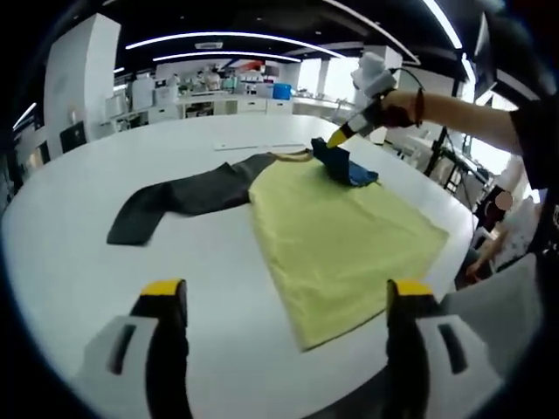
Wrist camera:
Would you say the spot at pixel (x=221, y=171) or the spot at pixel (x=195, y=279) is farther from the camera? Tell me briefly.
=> The spot at pixel (x=221, y=171), by depth.
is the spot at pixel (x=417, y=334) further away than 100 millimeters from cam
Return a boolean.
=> false
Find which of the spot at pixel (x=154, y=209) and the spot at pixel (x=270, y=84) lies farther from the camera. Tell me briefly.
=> The more distant is the spot at pixel (x=270, y=84).
